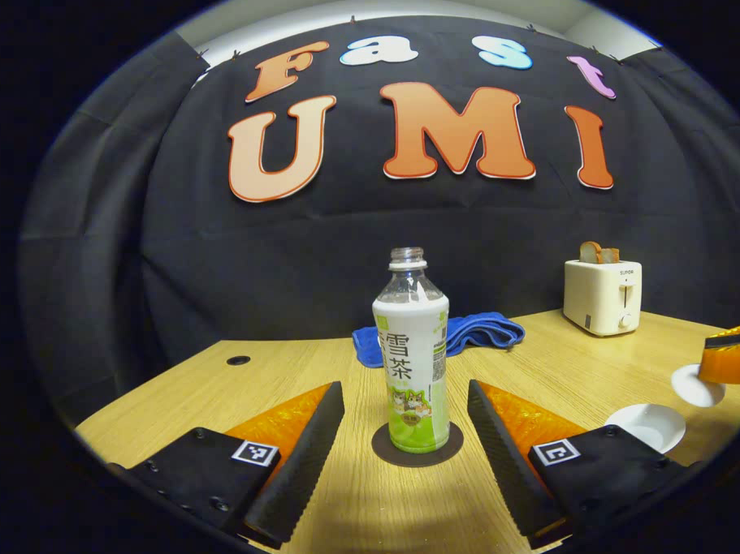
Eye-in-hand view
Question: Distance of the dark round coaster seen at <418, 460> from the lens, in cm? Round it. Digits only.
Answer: 17

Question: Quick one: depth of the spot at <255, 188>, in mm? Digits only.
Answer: 528

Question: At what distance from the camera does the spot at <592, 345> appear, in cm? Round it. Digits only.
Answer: 32

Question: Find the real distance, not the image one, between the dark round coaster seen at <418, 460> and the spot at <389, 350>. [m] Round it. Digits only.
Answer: 0.13

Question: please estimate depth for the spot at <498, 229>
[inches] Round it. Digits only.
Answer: 20

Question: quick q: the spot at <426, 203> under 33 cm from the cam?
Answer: No.

